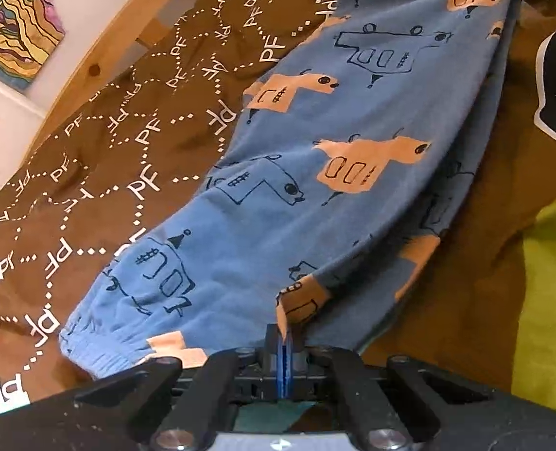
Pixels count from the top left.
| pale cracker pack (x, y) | Not in view. |
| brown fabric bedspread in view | True. |
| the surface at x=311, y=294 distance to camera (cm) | 15 |
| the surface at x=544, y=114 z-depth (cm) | 14 |
